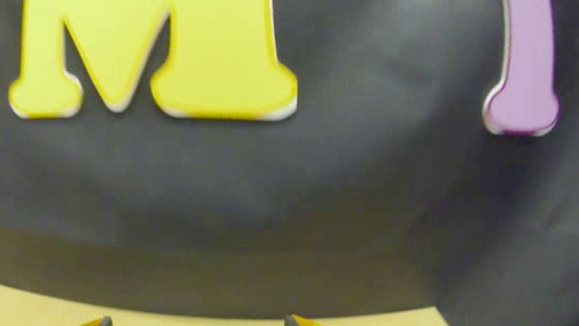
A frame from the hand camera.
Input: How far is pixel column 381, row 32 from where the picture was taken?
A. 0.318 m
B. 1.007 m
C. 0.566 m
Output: A
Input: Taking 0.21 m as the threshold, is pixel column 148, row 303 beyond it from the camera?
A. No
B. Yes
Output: B
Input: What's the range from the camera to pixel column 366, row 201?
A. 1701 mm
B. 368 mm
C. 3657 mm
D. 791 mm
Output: B
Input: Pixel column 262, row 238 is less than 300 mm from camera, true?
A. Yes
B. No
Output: B
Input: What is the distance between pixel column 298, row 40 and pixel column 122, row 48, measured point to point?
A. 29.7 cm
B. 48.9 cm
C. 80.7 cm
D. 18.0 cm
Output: D
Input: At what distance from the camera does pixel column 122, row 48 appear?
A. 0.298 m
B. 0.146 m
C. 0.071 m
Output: A
